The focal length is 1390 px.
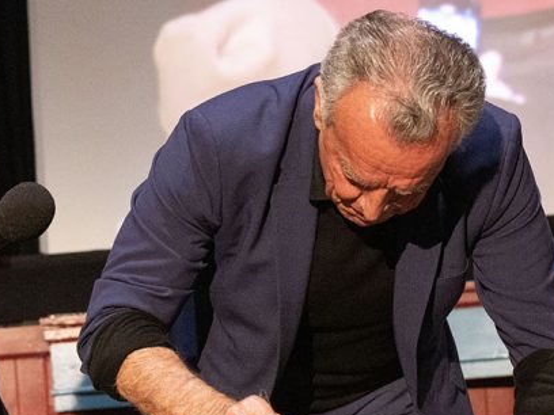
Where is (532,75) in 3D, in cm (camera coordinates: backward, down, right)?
(-451, -42, 82)

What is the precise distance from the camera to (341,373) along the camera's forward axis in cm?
209

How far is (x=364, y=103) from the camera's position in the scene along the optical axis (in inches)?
69.8

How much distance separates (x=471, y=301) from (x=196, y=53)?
1.21 meters

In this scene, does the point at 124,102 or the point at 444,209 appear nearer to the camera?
the point at 444,209

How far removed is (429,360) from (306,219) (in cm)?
31

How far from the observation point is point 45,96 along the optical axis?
4.62 m

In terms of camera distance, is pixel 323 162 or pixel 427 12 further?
pixel 427 12

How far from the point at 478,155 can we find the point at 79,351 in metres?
0.65

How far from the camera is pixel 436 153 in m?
1.79

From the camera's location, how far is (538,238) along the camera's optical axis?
211cm

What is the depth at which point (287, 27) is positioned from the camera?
4508 mm

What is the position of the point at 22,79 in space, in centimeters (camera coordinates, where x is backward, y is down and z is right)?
(-460, -43, -85)

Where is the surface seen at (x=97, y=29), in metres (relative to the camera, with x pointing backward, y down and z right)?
(-4.62, -0.60, -0.60)

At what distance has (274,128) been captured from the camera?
1998 mm

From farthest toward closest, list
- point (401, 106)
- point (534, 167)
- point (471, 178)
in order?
point (534, 167)
point (471, 178)
point (401, 106)

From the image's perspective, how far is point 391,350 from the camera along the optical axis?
210 centimetres

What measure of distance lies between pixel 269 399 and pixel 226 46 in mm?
2673

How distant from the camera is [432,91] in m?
1.75

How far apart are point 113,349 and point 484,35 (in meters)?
2.89

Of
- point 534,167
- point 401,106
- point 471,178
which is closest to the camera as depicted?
point 401,106

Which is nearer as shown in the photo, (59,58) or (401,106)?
(401,106)
